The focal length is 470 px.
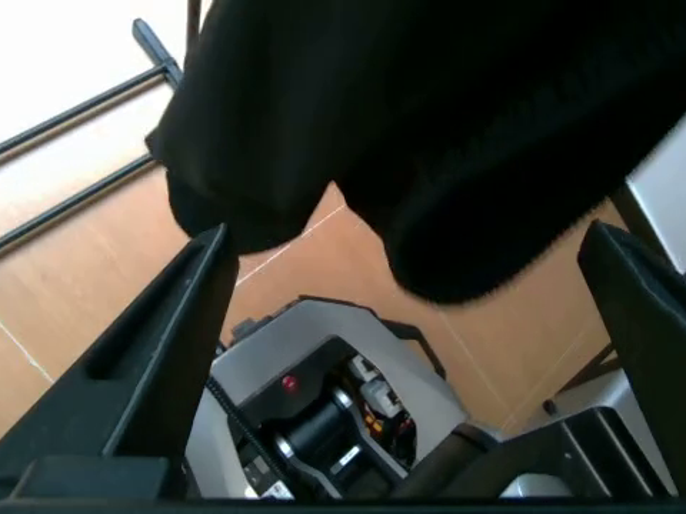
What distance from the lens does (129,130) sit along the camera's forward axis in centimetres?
109.5

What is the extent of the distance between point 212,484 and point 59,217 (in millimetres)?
644

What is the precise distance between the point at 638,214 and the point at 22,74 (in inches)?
71.74

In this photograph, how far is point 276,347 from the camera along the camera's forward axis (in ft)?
3.03

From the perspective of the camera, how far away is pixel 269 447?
95.2cm

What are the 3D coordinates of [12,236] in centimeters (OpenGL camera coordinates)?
(-67.6, 4.3, -99.5)

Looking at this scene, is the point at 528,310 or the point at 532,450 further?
the point at 528,310

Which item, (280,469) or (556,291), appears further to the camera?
(556,291)

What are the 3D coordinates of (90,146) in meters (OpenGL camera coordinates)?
(-0.557, 0.246, -1.064)

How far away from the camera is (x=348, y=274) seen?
1.25 meters

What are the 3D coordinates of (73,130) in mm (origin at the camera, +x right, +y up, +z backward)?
(-589, 278, -1056)

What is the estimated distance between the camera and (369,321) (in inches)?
39.62

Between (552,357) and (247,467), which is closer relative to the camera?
(247,467)

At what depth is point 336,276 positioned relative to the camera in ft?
4.05

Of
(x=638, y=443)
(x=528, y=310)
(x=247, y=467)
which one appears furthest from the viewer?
(x=528, y=310)

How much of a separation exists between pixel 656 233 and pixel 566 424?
155.3 centimetres

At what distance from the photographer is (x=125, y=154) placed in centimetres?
108.7

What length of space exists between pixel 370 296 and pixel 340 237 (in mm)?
178

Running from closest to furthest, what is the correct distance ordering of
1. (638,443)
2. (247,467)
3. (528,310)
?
(638,443), (247,467), (528,310)

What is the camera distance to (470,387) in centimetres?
134.0

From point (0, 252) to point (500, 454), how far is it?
41.35 inches

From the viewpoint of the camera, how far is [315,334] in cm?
95.7

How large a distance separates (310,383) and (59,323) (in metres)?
0.55
